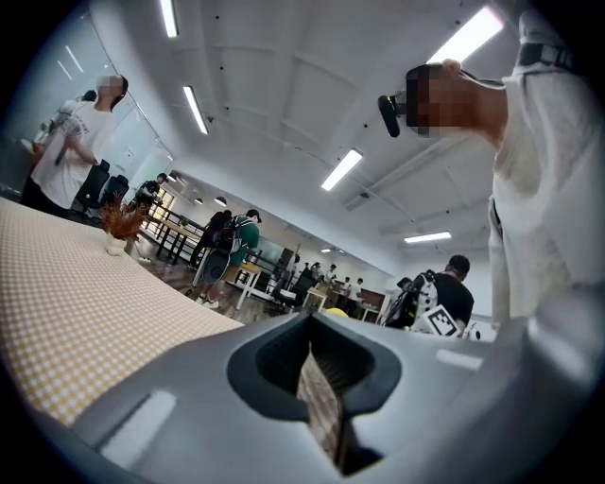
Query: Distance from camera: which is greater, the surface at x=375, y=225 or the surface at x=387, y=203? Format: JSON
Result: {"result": "surface at x=375, y=225"}
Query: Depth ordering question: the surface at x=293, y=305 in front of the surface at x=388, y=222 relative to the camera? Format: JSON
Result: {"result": true}
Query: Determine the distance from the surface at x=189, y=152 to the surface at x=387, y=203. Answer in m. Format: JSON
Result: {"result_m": 5.70}
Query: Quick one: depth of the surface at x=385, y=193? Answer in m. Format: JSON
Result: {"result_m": 3.14}
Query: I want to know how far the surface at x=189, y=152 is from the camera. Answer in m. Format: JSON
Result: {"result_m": 3.28}
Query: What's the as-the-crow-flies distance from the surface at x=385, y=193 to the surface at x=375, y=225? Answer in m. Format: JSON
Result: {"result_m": 1.66}
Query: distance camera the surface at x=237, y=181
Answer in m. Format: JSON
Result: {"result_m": 3.62}
